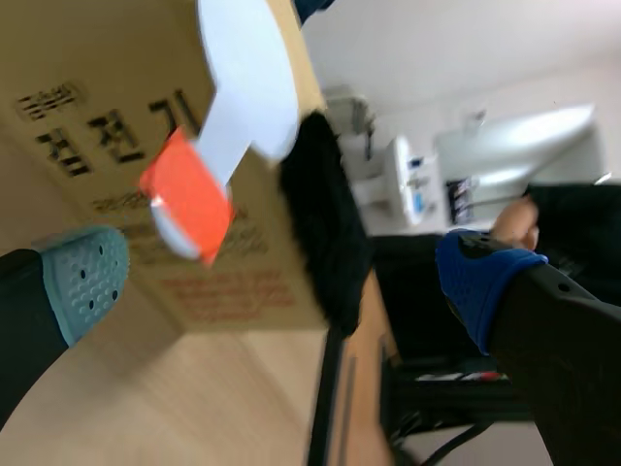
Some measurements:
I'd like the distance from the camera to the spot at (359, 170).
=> Roughly 245.6 centimeters
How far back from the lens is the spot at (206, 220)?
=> Roughly 10.0 centimeters
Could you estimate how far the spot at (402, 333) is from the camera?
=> Roughly 90.6 centimeters
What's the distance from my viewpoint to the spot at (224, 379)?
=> Roughly 28.0 centimeters
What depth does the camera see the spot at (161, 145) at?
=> Roughly 13.6 centimeters
